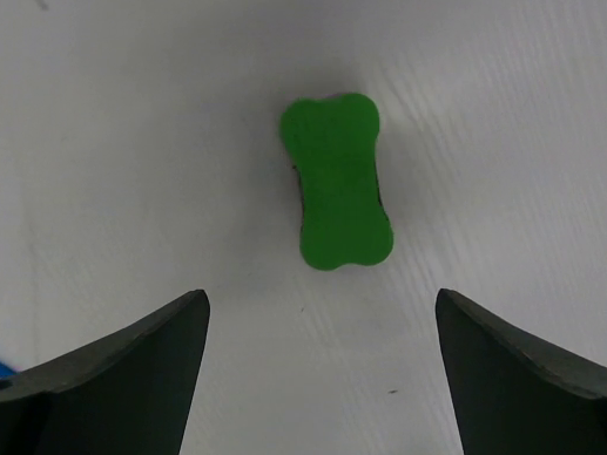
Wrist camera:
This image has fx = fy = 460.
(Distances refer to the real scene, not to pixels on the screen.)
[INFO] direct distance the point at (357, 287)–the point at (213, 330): 74 millimeters
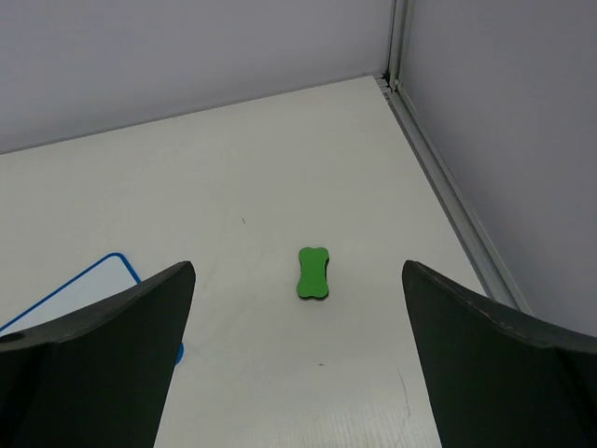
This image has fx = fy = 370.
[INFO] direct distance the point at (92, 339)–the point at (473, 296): 100 millimeters
